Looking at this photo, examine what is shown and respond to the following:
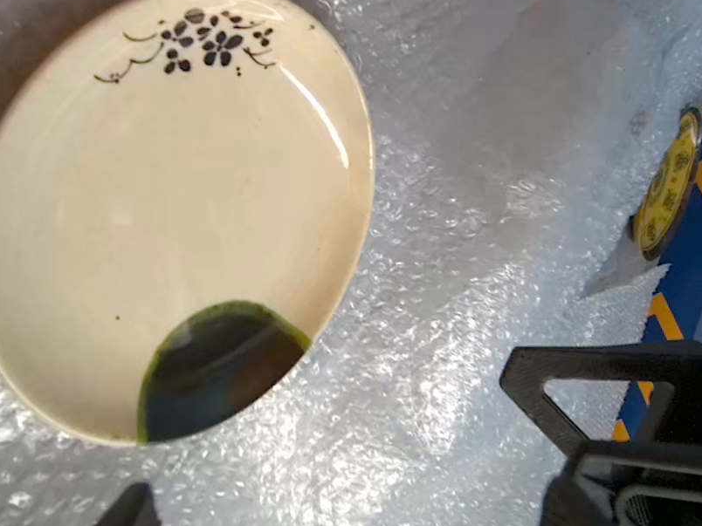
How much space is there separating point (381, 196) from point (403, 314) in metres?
0.07

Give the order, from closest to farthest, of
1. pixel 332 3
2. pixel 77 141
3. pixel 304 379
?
pixel 77 141 → pixel 332 3 → pixel 304 379

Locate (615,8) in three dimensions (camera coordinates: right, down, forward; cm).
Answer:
(14.3, -12.9, 30.0)

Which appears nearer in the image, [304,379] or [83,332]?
[83,332]

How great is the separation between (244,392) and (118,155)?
0.10 m

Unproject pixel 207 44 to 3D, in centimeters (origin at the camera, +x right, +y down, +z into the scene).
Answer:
(-4.7, -6.8, 18.6)

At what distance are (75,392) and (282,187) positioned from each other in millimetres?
101

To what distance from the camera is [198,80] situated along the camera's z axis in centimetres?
19.3

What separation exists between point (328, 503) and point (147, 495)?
26.1 centimetres

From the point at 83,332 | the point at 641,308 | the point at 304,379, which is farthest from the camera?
the point at 641,308

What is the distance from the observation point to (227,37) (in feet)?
0.62

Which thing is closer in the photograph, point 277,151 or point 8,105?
point 8,105

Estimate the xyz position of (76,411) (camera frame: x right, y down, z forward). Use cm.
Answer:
(-8.8, 4.3, 19.6)

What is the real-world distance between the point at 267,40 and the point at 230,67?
0.051ft

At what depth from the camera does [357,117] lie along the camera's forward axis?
241mm

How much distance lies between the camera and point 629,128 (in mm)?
367

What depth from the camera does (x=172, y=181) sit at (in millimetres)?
206

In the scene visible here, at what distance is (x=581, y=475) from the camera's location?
0.16 metres

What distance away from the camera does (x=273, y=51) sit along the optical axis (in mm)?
204

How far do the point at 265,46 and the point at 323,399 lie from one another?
174 millimetres

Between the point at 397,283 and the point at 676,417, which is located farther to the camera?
the point at 397,283

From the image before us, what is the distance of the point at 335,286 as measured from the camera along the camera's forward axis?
0.27m

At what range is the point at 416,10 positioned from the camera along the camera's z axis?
24.7cm
